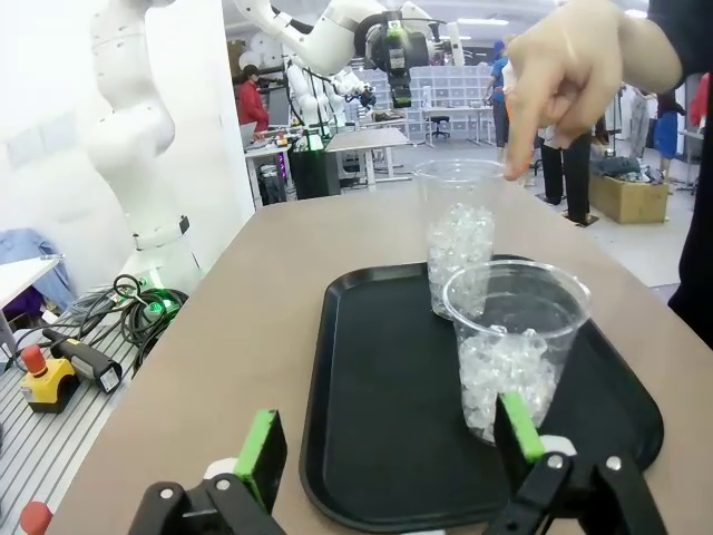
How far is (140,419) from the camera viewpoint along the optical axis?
0.312 m

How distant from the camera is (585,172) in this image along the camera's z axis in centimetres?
288.6

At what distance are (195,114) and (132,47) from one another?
3.749 ft

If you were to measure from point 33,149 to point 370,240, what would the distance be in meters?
2.107

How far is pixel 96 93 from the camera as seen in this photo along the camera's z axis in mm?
1551

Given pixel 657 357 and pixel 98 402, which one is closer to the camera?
pixel 657 357

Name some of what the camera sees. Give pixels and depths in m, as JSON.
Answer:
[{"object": "taller cup", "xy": [460, 240], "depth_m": 0.344}, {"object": "tray", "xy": [368, 333], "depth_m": 0.386}, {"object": "shorter iced cup", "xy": [514, 344], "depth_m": 0.198}]

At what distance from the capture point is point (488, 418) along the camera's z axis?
9.34 inches

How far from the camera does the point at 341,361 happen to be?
354 mm

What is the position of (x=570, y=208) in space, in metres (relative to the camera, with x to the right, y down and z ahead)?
(1.885, -0.607, 3.067)

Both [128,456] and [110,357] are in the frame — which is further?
[110,357]

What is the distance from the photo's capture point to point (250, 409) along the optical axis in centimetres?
31.5

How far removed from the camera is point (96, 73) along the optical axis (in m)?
0.559

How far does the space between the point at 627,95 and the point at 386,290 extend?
230.25 inches

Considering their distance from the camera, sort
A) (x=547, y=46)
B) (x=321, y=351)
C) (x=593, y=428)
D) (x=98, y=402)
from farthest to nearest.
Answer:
1. (x=98, y=402)
2. (x=321, y=351)
3. (x=593, y=428)
4. (x=547, y=46)

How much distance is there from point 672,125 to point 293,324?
4962 millimetres

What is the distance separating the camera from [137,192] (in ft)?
2.140

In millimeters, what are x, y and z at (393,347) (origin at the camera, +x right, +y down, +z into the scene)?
(40, 60, 361)
